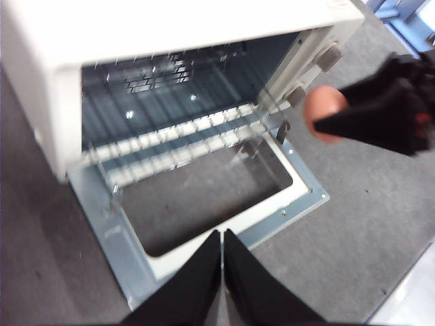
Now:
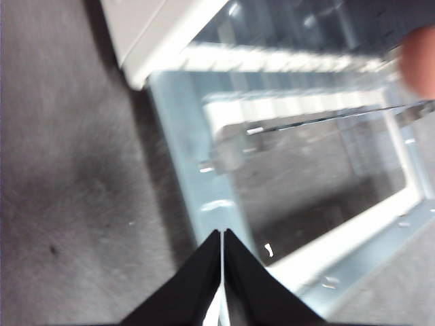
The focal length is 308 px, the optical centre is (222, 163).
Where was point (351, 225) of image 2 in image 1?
[230, 222]
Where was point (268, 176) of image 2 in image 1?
[177, 206]
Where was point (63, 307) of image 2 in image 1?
[46, 301]
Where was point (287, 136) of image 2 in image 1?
[191, 177]
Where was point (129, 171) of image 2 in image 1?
[76, 225]
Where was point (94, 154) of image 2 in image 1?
[54, 221]
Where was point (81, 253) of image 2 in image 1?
[53, 273]
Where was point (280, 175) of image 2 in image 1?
[187, 203]
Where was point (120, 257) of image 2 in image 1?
[75, 272]
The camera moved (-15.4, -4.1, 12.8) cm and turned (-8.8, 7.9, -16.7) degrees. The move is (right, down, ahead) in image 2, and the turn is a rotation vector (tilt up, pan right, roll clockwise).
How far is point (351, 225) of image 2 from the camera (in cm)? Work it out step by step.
Same point in image 1: (230, 222)
Lens distortion: small
Corrected for the turn = (230, 222) rotated by (8.8, -7.9, 16.7) degrees = (178, 169)
Parallax in x = 178 - 351 = -173 px
Pixels from centre = 178 - 222 = -44 px
Depth = (focal length * move right - pixels from centre * move ahead) / parallax = (308 * (-15.4) - (-44) * 12.8) / (-173) = (-4743.2 - (-563.2)) / (-173) = -4180 / (-173) = 24.2 cm
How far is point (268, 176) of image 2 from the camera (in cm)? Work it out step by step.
Same point in image 1: (177, 206)
Lens distortion: small
Corrected for the turn = (177, 206) rotated by (8.8, -7.9, 16.7) degrees = (129, 138)
Parallax in x = 129 - 268 = -139 px
Pixels from centre = 129 - 222 = -93 px
Depth = (focal length * move right - pixels from centre * move ahead) / parallax = (308 * (-15.4) - (-93) * 12.8) / (-139) = (-4743.2 - (-1190.4)) / (-139) = -3552.8 / (-139) = 25.6 cm
